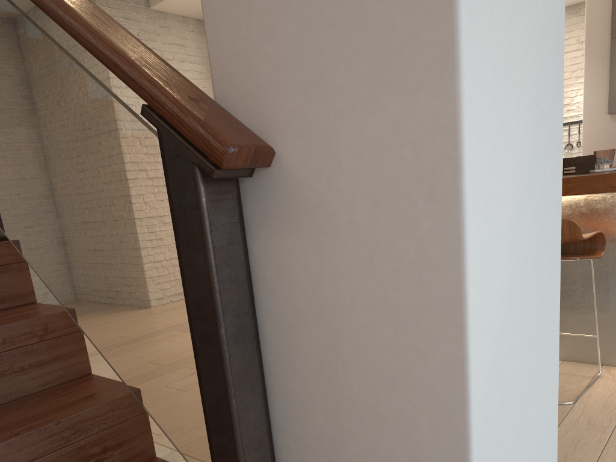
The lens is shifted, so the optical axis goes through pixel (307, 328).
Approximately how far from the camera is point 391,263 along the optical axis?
0.76 metres

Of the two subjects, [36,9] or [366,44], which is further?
[36,9]

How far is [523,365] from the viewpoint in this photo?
90cm

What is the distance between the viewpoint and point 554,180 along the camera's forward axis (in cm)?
95

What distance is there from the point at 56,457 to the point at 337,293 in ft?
2.48

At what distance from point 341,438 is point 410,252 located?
358 mm

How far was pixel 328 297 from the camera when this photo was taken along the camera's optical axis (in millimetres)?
854

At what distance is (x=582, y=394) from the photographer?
7.44 feet

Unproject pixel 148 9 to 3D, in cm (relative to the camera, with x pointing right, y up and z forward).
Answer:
(-151, 304, 499)

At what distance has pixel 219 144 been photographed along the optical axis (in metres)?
0.78

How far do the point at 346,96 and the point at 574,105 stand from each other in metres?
7.08

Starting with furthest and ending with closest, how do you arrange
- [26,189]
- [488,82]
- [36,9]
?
[36,9], [26,189], [488,82]

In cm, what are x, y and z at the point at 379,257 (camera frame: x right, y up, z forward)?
(11, 10, 77)

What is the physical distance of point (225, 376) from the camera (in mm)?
927

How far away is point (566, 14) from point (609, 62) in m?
3.11

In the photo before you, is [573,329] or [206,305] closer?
[206,305]

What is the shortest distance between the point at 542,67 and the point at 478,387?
0.54 meters

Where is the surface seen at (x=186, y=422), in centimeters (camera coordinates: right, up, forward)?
(-26, -20, 111)

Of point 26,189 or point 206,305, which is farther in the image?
point 26,189

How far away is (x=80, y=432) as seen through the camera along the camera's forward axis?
1190mm

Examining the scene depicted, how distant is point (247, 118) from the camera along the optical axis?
0.87m

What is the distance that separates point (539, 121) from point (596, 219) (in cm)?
184

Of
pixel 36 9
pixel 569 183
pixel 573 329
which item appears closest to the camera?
pixel 569 183
